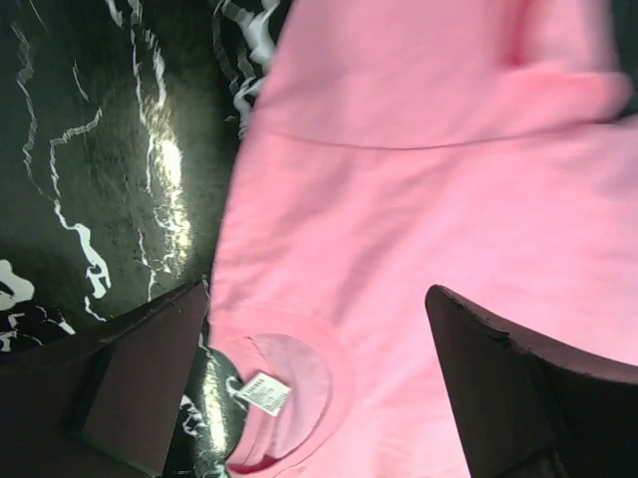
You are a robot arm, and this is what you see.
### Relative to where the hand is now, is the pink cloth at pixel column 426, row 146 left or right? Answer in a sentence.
The pink cloth at pixel column 426, row 146 is positioned to the gripper's right.

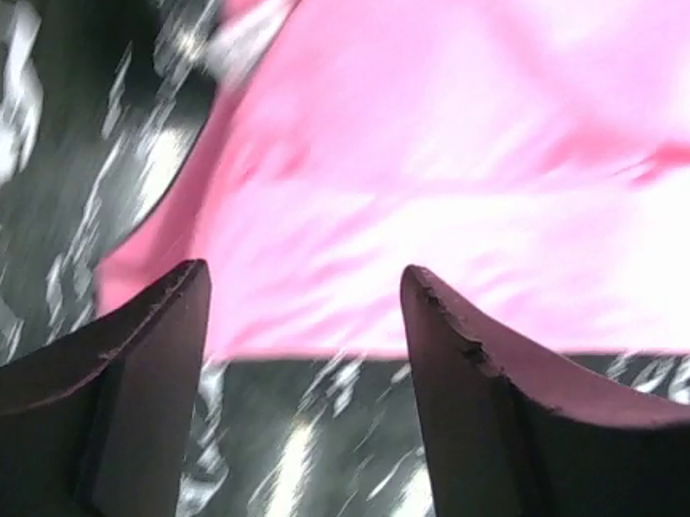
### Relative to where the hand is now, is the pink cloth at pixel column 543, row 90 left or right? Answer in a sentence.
The pink cloth at pixel column 543, row 90 is positioned to the gripper's right.

